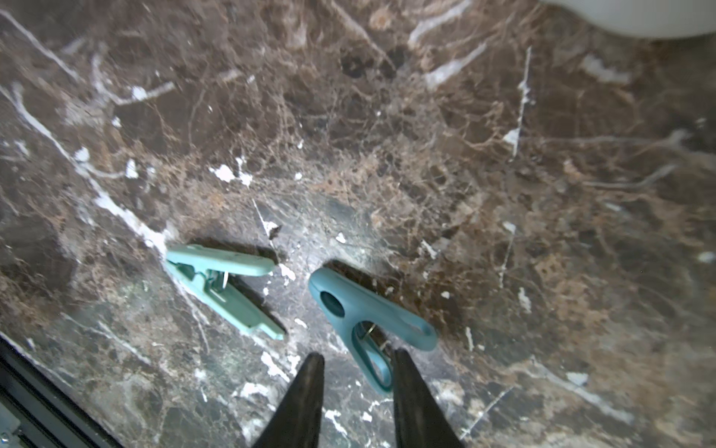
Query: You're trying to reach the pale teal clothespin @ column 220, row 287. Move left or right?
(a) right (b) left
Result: (b)
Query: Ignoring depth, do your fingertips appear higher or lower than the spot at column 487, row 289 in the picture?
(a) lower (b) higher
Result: (a)
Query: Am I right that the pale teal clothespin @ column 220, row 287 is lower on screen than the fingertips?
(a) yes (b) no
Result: (b)
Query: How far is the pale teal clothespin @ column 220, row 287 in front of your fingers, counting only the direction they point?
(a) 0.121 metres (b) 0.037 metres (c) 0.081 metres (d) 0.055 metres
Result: (b)
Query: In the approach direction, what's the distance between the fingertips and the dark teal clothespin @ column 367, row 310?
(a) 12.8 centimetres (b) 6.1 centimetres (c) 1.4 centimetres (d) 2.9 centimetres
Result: (c)
